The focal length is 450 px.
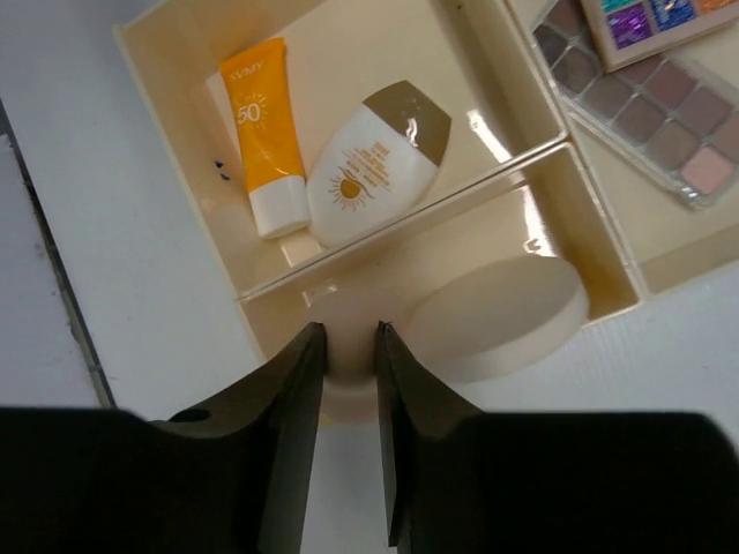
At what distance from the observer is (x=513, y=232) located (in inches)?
10.02

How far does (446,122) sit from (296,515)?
0.670 feet

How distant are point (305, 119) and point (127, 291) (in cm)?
17.4

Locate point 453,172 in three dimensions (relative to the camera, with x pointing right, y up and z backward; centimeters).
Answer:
(4.8, 6.4, -25.8)

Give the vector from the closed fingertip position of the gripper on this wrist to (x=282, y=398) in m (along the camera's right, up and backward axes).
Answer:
(-0.010, -0.005, 0.063)

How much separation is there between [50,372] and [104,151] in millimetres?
166

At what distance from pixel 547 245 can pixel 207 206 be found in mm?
183

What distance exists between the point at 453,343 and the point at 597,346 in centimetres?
10.9

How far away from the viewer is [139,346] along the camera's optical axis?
31.8 centimetres

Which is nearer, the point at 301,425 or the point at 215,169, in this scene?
the point at 301,425

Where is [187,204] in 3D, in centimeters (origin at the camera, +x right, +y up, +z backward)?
(-12.2, 5.3, -30.2)

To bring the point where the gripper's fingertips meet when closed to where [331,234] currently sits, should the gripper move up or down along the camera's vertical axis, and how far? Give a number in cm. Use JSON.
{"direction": "up", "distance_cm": 4.5}

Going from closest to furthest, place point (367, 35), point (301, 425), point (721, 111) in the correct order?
1. point (301, 425)
2. point (721, 111)
3. point (367, 35)

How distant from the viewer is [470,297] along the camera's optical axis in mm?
222

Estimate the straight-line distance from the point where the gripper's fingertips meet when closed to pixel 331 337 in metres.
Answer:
0.009

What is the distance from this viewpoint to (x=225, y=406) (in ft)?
0.260

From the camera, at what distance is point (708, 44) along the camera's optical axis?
22.4 cm

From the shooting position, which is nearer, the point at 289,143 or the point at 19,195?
the point at 289,143

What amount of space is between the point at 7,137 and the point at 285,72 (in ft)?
0.731

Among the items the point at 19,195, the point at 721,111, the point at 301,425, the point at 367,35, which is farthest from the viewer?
the point at 19,195

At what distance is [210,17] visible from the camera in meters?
0.238

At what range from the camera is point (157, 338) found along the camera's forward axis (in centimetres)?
31.4

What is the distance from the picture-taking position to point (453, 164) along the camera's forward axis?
25.7 centimetres

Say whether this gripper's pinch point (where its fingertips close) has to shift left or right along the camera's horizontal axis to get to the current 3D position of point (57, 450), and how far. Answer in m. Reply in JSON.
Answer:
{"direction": "left", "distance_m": 0.016}

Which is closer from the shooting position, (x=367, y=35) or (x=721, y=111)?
(x=721, y=111)

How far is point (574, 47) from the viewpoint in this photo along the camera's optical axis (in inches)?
9.17

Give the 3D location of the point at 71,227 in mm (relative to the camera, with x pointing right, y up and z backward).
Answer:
(-215, 40, -322)
